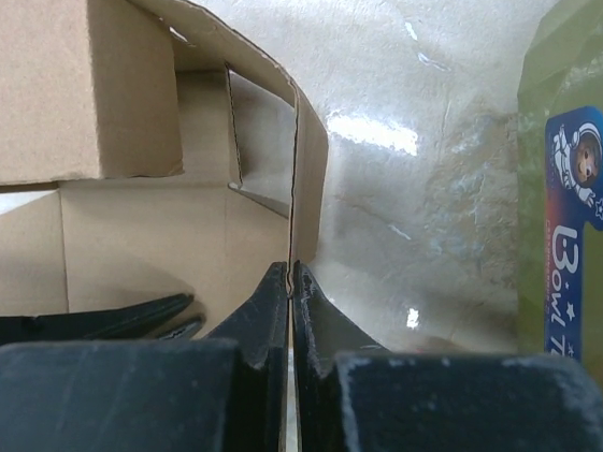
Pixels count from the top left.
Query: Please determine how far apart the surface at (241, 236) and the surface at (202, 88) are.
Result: Around 8.0 cm, point to point.
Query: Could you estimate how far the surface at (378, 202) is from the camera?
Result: Somewhere near 21.6 cm.
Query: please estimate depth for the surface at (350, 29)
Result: About 20.7 cm.
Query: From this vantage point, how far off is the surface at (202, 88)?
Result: Its depth is about 21.6 cm.
